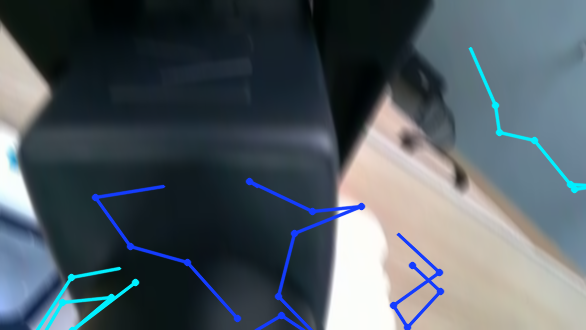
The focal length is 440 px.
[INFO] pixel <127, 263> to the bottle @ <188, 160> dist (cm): 1.9
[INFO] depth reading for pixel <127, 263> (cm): 5.9
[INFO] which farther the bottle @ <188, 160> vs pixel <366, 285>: pixel <366, 285>
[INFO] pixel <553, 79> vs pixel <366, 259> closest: pixel <366, 259>
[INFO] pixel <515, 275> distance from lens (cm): 53.9
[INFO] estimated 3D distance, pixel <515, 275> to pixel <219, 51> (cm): 56.9
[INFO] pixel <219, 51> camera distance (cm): 6.7
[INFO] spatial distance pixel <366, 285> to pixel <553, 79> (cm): 156.8
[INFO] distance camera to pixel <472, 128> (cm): 162.3
